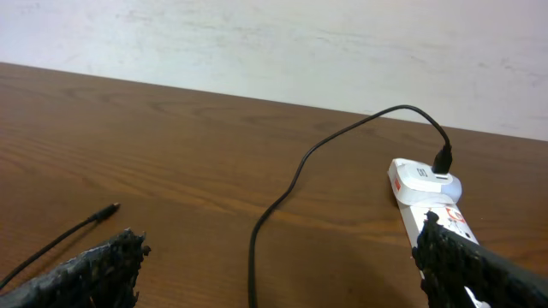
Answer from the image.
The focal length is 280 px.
What is the distance between the surface at (294, 74) and the surface at (277, 19), measured point to point? Roughly is fine. Answer: About 11 cm.
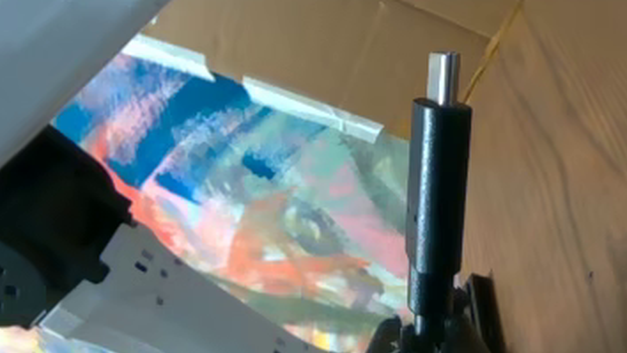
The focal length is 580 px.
What is the distance between the surface at (199, 268) and the surface at (486, 332), measured point to point? Roughly is fine. Answer: About 72 cm.
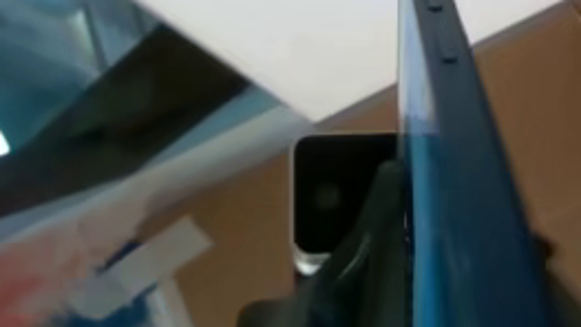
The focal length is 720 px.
What is the distance between the surface at (12, 96) and the surface at (345, 27), measured point to point? Roughly is fine. Answer: About 32 cm.
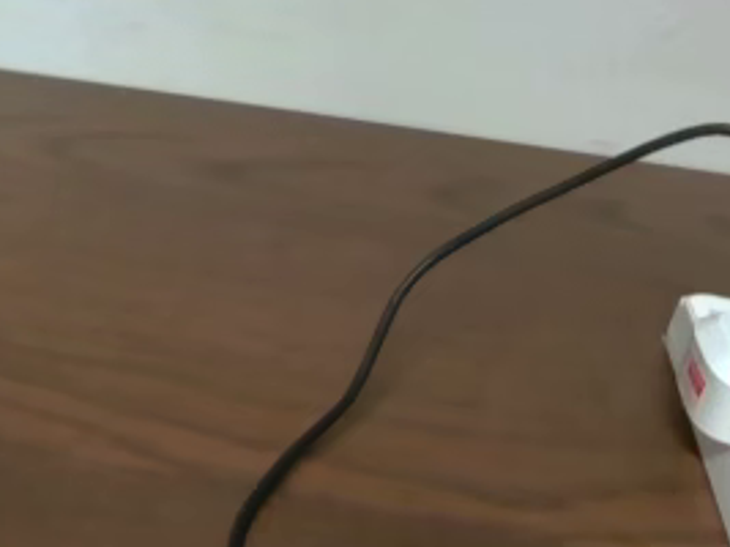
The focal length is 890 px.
What is the distance between the surface at (550, 463) and the surface at (149, 397), measured point to point? Roughly is fine. Answer: About 16 cm.
